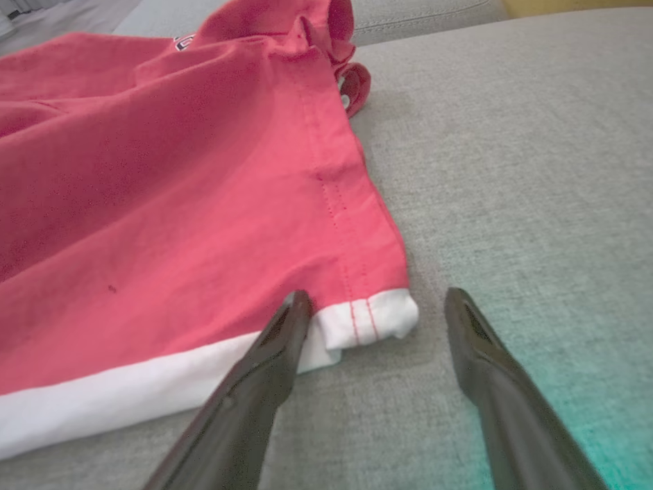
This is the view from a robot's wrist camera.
Need the closer of the spot at 391,60 and the spot at 123,349 to the camera.
the spot at 123,349
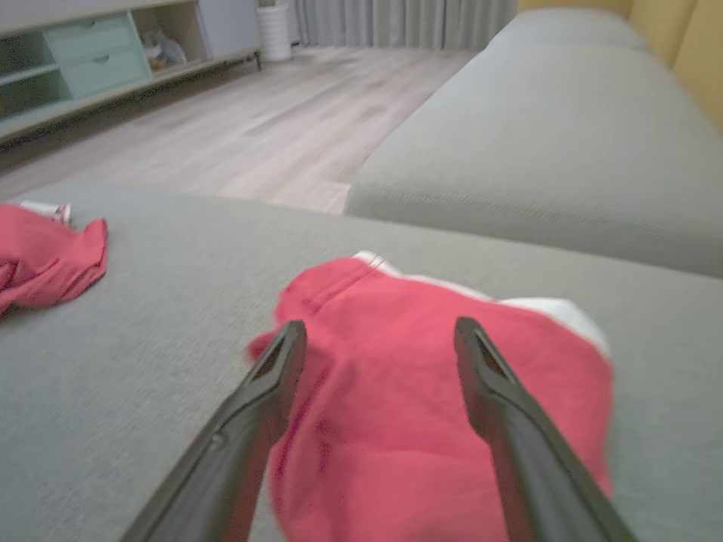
Need the closer of the spot at 400,338 and the spot at 189,35 to the camera.
the spot at 400,338
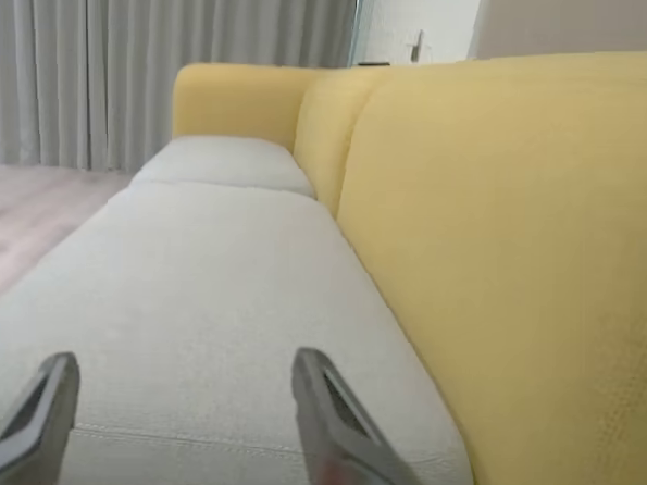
Need the closer of the spot at 452,351 and the spot at 290,171 to the camera.
the spot at 452,351
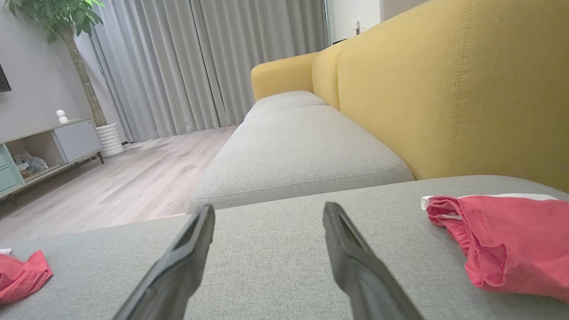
Need the closer of the spot at 382,247 and the spot at 139,60 to the camera.
the spot at 382,247
